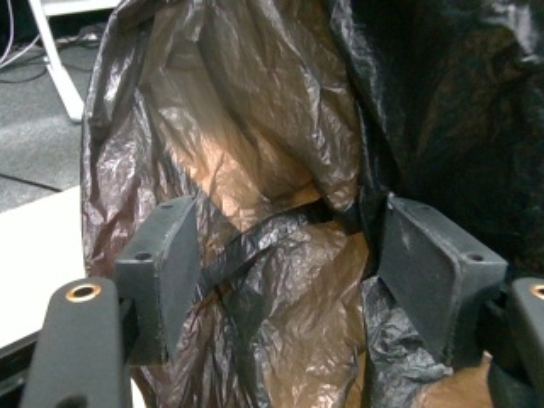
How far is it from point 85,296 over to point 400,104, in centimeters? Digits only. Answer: 8.2
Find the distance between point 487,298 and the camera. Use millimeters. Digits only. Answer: 71
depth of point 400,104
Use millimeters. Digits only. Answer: 93
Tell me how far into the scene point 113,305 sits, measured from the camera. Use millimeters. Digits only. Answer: 63
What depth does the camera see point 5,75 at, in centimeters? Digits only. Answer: 151.7
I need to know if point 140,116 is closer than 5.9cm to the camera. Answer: no
